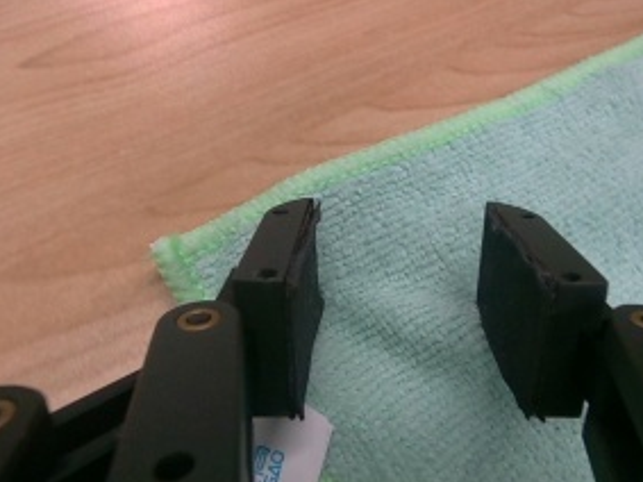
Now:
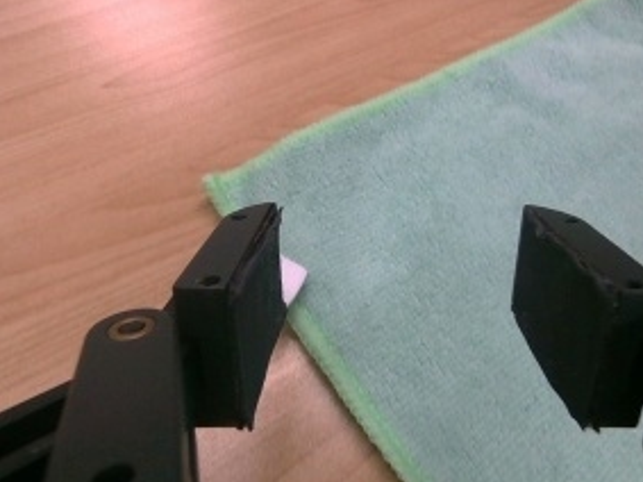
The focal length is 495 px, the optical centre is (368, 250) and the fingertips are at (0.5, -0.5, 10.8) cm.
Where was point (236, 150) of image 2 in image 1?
[223, 181]
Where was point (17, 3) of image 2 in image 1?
out of view
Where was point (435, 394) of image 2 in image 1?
out of view
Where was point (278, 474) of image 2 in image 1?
out of view
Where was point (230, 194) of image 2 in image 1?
[197, 269]
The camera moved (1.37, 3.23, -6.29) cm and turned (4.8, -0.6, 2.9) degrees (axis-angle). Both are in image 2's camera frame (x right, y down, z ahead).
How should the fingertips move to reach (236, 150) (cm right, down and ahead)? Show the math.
Match in image 1: (223, 181)
Lens distortion: small
Without the rotation = (223, 181) rotated by (-4.8, 0.6, -2.9) degrees = (227, 230)
Shift in y = 230 − 150 = 80 px
Pixels from centre = 230 − 250 = -20 px
Depth = (focal length × move down − pixels from centre × move ahead) / shift = (495 × 3.23 − (-20) × (-6.29)) / 80 = (1598.85 − 125.8) / 80 = 1473.05 / 80 = 18.4 cm
Right of the camera = (x − centre x) × depth / focal length = (236 − 368) × 18.4 / 495 = -4.9 cm
Down from the camera = (y − centre y) × depth / focal length = (150 − 250) × 18.4 / 495 = -3.7 cm
From the fingertips = (right, down, depth) − fingertips = (-4.9, -3.7, 18.4) − (0.5, -0.5, 10.8) = (-5.4, -3.2, 7.6) cm
Would the fingertips close on that exact spot? no
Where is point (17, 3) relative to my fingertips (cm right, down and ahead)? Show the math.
Match in image 1: out of view, so can't triangulate
Depth ≈ 21.3 cm
Right of the camera ≈ -15.3 cm
Down from the camera ≈ -10.8 cm
From the fingertips = (right, down, depth) − fingertips = (-15.3, -10.8, 21.3) − (0.5, -0.5, 10.8) = (-15.8, -10.3, 10.5) cm
Would the fingertips close on that exact spot? no
